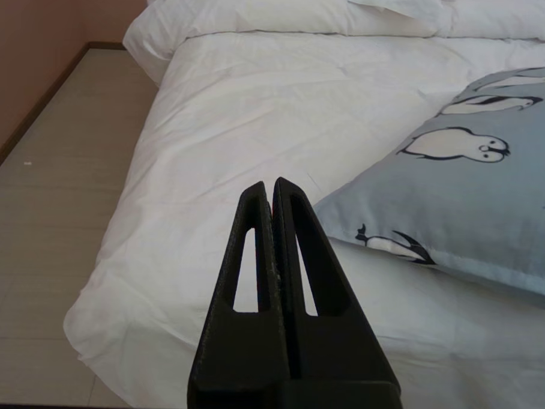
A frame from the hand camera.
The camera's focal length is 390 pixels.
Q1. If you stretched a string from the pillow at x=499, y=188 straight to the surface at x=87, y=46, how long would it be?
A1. 2.488 meters

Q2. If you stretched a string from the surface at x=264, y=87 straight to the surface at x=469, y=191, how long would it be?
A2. 0.499 meters

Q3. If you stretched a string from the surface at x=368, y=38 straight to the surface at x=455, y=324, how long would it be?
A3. 0.899 meters

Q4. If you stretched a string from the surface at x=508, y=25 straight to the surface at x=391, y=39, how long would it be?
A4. 0.373 meters

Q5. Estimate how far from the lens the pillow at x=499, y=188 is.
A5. 0.380 meters

